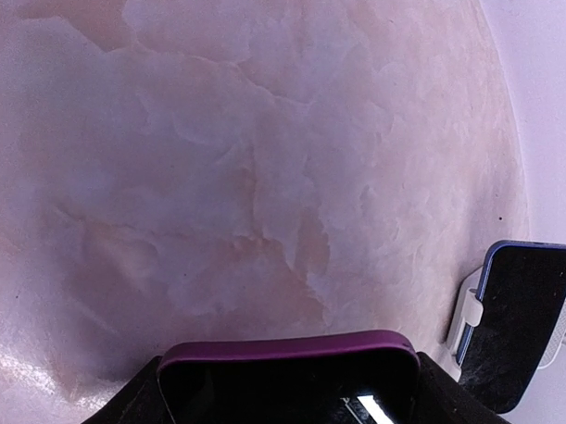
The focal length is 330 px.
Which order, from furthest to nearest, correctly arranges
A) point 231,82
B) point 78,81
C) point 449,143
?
1. point 449,143
2. point 231,82
3. point 78,81

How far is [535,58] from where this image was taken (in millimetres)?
188

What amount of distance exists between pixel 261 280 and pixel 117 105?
0.071m

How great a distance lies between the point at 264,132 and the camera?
9.8 cm

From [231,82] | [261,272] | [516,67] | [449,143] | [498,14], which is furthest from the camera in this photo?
[516,67]

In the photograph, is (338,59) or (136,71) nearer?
(136,71)

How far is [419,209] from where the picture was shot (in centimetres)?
15.5

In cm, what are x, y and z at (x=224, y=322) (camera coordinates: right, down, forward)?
(-2.0, 3.7, 10.5)

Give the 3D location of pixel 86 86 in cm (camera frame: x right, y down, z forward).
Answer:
(-4.8, -3.1, 6.6)

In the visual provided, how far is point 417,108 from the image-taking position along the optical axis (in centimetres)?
13.8

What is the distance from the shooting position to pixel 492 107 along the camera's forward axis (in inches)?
7.44

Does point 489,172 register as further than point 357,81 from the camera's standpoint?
Yes

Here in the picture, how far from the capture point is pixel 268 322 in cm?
11.6

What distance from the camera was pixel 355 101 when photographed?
11.5 cm

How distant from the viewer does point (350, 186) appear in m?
0.123

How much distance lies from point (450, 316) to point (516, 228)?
14.4 centimetres

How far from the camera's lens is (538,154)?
0.264 m

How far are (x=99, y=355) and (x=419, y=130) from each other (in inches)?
6.16

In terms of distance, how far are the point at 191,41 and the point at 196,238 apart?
56 mm

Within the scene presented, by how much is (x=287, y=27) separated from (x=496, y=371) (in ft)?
0.804

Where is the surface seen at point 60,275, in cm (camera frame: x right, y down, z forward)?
(-5.9, 1.7, 7.2)

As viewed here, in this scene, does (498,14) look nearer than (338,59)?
No

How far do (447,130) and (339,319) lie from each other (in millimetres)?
113
